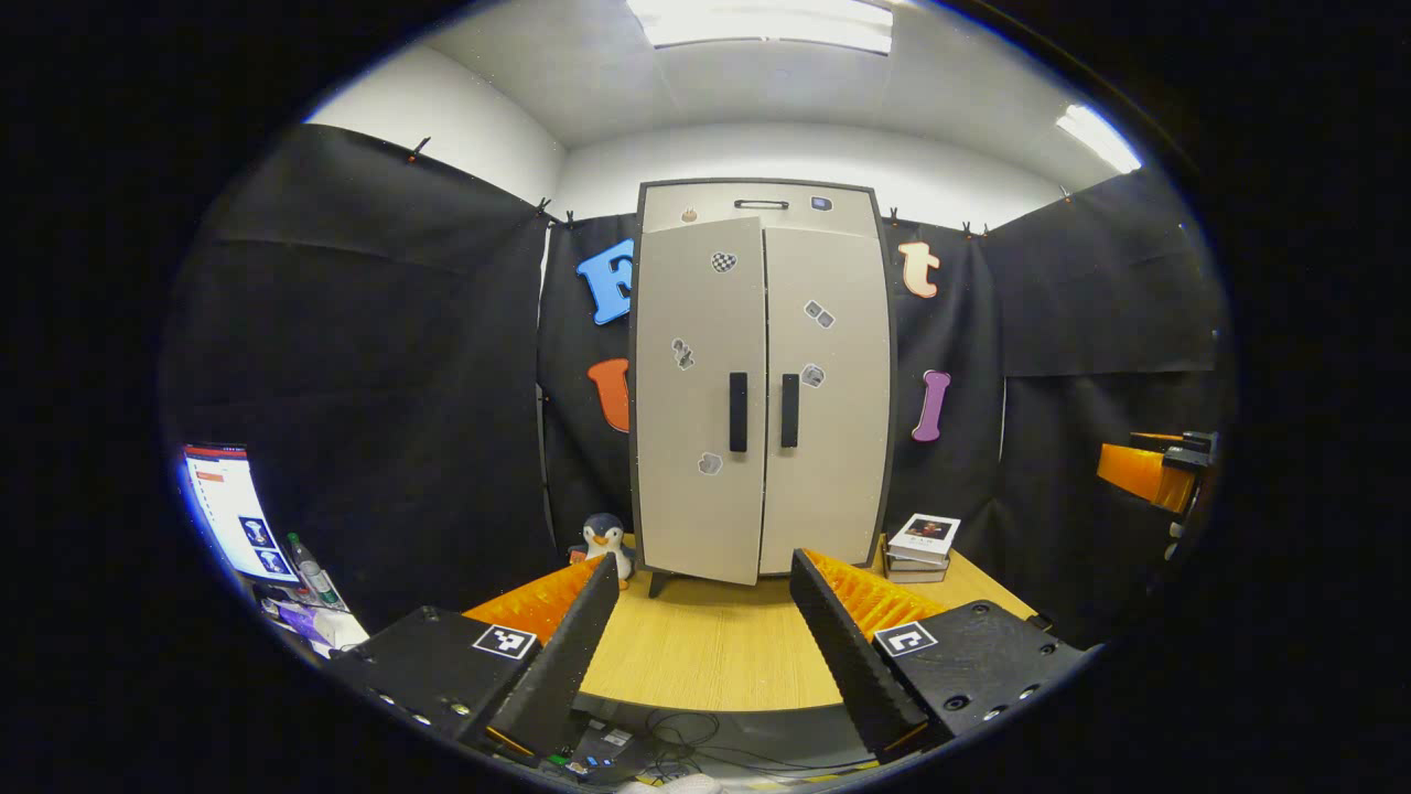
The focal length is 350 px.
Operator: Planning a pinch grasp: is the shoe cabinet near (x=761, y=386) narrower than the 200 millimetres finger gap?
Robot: no
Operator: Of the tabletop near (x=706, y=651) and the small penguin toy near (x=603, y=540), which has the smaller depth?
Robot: tabletop
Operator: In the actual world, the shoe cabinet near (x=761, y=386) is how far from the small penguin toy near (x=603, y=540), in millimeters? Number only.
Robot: 460
